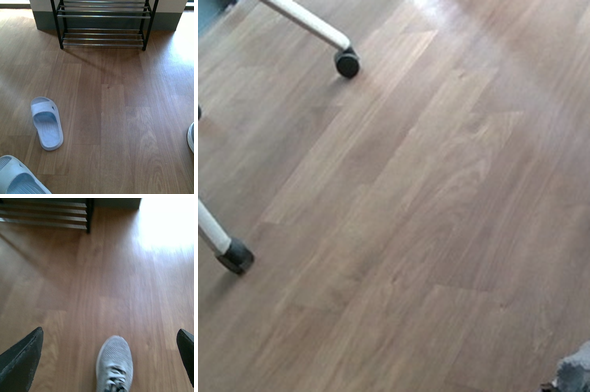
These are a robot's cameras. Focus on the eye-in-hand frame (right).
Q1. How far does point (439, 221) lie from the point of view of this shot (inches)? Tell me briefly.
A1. The camera sees point (439, 221) at a depth of 36.4 in.

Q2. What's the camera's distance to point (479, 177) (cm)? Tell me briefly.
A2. Seen from the camera, point (479, 177) lies at a depth of 94.3 cm.

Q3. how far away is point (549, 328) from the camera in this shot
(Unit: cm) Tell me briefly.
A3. Seen from the camera, point (549, 328) lies at a depth of 68.3 cm.

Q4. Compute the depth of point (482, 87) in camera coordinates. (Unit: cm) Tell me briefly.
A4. Point (482, 87) has a depth from the camera of 110.4 cm.

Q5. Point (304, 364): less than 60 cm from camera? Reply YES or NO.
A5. NO

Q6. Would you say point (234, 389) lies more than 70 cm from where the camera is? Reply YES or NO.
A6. YES

